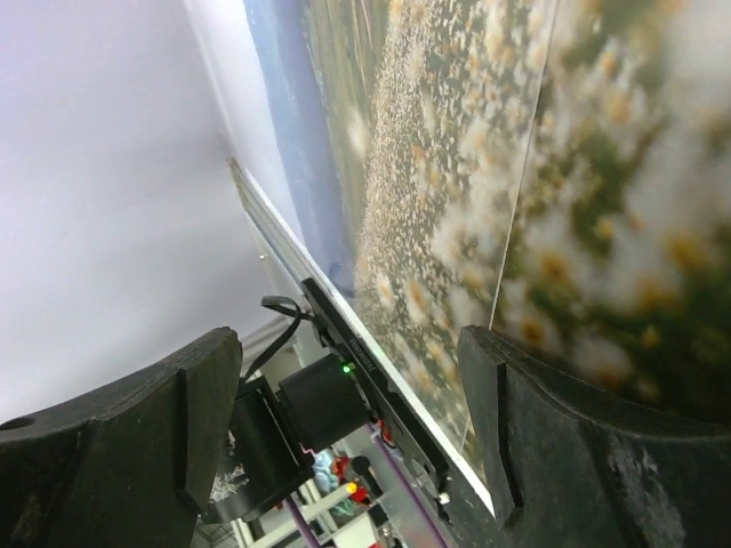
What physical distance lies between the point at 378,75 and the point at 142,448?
11.5cm

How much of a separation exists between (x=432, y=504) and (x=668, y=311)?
32.6 centimetres

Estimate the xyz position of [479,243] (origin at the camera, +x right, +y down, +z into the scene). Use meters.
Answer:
(0.031, -0.009, 0.126)

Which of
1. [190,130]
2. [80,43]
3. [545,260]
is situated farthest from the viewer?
[190,130]

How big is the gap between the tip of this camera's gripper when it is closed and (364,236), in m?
0.071

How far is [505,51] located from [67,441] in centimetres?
10.0

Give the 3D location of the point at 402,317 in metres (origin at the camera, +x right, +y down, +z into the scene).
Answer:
(0.016, 0.020, 0.214)

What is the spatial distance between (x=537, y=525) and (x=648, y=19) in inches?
3.35

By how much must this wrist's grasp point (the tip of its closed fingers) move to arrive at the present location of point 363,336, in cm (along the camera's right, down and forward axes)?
(0.3, 1.9, 14.4)

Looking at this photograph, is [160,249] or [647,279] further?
[160,249]

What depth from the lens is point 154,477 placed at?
86mm

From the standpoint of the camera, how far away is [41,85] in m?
0.363

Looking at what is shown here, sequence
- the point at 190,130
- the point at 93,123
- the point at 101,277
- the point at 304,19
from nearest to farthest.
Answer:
the point at 304,19
the point at 93,123
the point at 190,130
the point at 101,277

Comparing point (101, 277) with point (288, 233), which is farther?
point (101, 277)

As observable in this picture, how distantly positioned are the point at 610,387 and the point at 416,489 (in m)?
0.333

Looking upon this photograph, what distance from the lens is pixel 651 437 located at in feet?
0.166

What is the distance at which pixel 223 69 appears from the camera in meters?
0.314

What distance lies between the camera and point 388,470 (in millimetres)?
487

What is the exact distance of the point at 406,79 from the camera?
0.400 feet

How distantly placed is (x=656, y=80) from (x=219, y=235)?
536mm

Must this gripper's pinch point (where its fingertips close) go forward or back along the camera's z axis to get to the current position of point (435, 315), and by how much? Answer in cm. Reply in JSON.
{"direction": "forward", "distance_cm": 2.8}

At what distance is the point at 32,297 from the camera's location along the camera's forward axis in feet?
1.551

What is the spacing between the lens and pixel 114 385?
9.4 cm

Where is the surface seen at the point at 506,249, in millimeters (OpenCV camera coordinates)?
(36, -7, 116)

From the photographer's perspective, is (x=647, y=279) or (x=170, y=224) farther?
(x=170, y=224)

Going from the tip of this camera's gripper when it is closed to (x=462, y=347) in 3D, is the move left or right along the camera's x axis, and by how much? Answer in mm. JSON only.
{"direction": "right", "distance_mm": 36}

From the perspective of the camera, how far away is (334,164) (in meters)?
0.202
